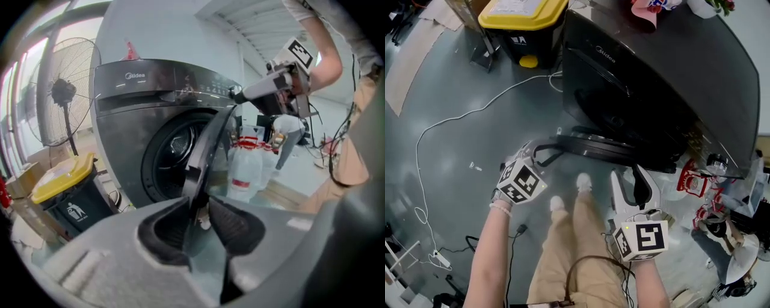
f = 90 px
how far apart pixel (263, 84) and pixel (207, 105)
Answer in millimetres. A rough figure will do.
190 millimetres
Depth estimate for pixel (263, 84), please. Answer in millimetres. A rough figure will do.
105 millimetres
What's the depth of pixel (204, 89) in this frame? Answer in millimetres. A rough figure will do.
251 millimetres
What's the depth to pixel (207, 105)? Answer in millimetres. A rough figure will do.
275 millimetres
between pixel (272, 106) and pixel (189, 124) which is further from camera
pixel (189, 124)
